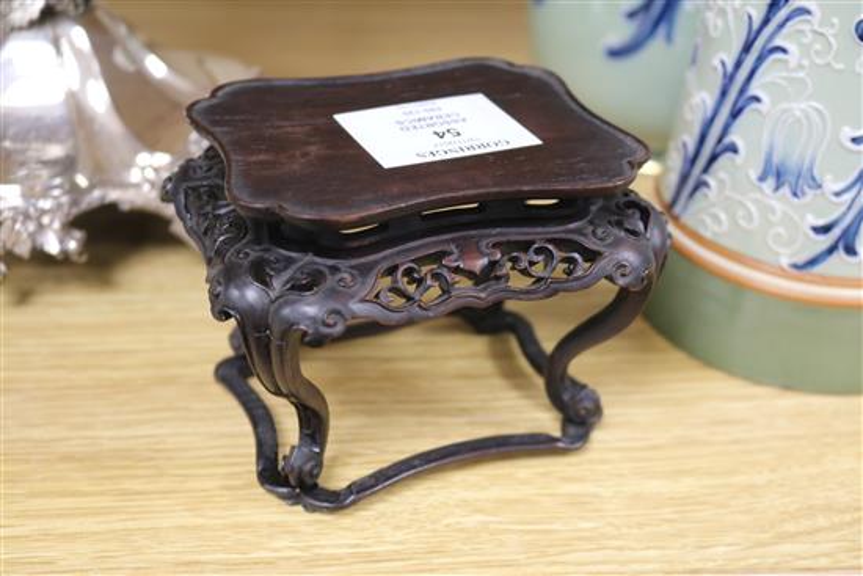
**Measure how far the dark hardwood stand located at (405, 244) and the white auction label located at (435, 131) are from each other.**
Somewhere around 6 cm.

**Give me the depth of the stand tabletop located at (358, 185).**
I'd say 56 cm.

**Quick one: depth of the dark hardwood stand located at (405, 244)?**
Looks like 57 cm.

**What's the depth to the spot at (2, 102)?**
69 cm or so.

